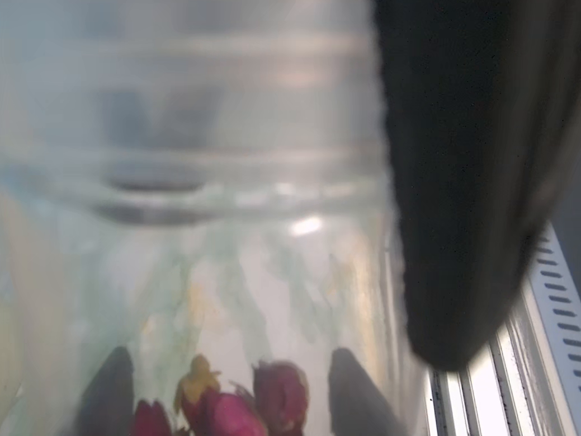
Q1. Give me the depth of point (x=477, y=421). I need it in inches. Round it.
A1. 13 in

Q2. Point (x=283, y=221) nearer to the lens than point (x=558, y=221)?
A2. Yes

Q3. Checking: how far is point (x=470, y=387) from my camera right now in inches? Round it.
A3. 14 in

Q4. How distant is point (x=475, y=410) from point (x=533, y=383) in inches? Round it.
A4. 2 in

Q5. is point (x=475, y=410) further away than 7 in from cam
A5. Yes

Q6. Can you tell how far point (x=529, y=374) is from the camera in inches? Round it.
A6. 14 in

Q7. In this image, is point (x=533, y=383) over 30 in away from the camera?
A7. No

